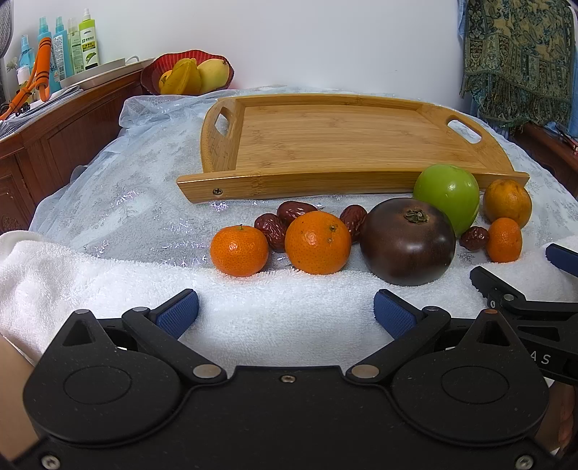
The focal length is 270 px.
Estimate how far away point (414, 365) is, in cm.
5.8
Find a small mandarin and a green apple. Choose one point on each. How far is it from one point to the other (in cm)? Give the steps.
Small mandarin: at (238, 250), depth ~ 15.5 cm
Green apple: at (447, 196), depth ~ 17.3 cm
Offset in the image plane ~ 15.0 cm
Depth offset = 17.3 - 15.5 = 1.8 cm
Distance = sqrt(offset in the image plane**2 + depth offset**2) = sqrt(15.0**2 + 1.8**2) = 15.1 cm
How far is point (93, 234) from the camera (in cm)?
20.0
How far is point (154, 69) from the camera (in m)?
0.510
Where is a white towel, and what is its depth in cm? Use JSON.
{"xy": [108, 285], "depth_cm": 15.0}
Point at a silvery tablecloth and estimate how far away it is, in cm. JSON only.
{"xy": [126, 202], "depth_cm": 23.2}
